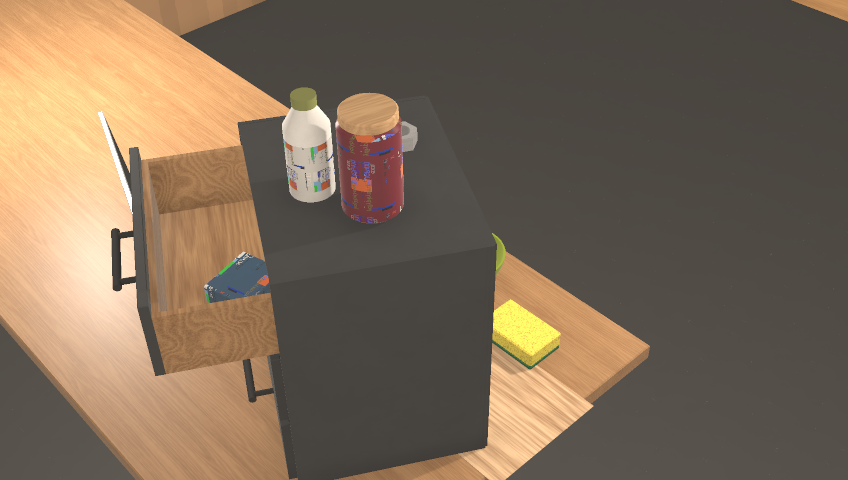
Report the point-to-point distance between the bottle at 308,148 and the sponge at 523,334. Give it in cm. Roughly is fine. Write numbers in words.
fifty-one centimetres
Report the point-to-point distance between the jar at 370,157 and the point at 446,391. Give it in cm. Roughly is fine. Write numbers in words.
thirty-five centimetres
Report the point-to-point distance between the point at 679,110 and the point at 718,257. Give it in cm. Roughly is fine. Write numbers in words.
seventy-eight centimetres
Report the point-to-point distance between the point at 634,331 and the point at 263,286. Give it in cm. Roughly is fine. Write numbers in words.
one hundred seventy centimetres
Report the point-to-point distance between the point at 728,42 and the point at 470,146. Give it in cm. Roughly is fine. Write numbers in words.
one hundred twenty-two centimetres
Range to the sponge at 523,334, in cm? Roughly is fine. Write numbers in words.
one hundred fifty-three centimetres
